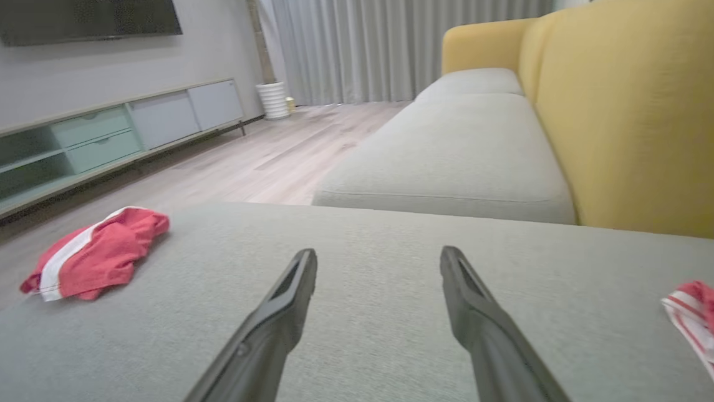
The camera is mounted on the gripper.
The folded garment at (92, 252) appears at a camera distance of 16.1 in.
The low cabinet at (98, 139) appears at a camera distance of 75.8 in.
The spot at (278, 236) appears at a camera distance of 17.9 in.
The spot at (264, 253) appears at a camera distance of 16.4 in.
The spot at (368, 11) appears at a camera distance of 140.3 in.
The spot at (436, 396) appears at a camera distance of 8.2 in.
